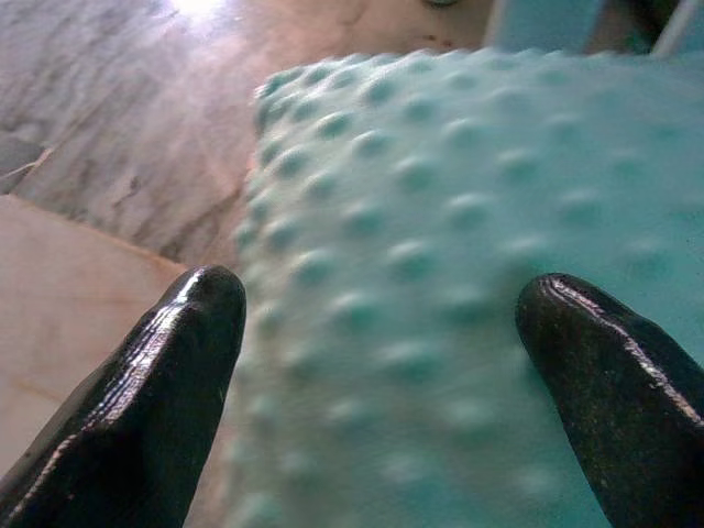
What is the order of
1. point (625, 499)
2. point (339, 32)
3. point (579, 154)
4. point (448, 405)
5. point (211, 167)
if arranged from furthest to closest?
point (339, 32)
point (211, 167)
point (579, 154)
point (448, 405)
point (625, 499)

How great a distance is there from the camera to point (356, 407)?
10.6 cm

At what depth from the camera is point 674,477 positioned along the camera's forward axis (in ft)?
0.200

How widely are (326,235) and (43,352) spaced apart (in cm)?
58.2

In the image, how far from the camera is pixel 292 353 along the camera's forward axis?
11.6 cm

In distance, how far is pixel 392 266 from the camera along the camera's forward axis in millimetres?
116

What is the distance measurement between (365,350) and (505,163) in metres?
0.065

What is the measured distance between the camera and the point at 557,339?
8.7 cm

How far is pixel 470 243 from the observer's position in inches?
4.50

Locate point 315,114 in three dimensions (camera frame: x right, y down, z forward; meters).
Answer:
(-0.016, -0.053, 0.161)

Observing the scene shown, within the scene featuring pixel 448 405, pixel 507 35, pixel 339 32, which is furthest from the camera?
pixel 339 32

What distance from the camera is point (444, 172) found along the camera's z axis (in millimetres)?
127

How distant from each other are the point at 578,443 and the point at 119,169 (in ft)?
2.475

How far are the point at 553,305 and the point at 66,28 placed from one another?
1.056 meters

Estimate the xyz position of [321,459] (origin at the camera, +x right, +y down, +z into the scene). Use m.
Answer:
(-0.009, 0.045, 0.103)

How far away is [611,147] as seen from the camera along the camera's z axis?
0.128m

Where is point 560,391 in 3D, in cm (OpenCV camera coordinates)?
(3.9, 2.5, 8.7)

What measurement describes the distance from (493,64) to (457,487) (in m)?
0.140

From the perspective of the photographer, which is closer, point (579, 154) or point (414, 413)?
point (414, 413)

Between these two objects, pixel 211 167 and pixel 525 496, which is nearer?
pixel 525 496

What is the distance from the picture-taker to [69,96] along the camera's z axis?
0.760 meters

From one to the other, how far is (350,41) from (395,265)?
85.9 cm
